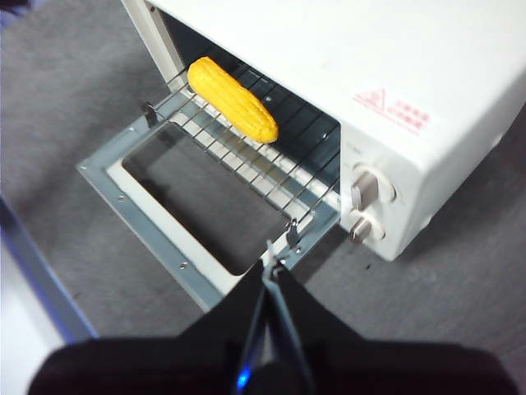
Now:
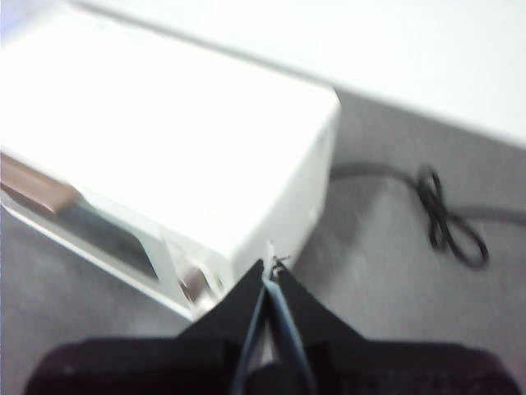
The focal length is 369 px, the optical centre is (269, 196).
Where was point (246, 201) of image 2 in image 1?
[450, 105]
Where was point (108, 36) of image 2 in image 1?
out of view
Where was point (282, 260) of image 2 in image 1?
[453, 182]
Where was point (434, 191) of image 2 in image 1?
out of view
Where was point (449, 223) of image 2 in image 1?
out of view
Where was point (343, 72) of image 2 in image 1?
out of view
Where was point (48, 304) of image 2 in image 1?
[205, 188]
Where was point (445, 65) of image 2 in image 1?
out of view
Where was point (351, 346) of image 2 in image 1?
on the gripper
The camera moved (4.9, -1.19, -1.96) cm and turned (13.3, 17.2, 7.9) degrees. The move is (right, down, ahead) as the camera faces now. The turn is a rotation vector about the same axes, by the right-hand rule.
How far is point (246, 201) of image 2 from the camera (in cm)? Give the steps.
In image 1: (450, 105)
Lens distortion: small
With the camera's turn undone = (450, 105) rotated by (-13.3, -17.2, -7.9) degrees = (317, 183)
Shift in x = 317 - 246 = 71 px
Pixels from centre = 317 - 269 = 48 px
Depth = (focal length × move right - pixels from centre × move ahead) / shift = (369 × 4.9 - 48 × (-1.96)) / 71 = (1808.1 - (-94.08)) / 71 = 1902.18 / 71 = 26.8 cm
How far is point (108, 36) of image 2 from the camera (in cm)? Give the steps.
In image 1: out of view, so can't triangulate
Estimated depth ≈ 40.7 cm
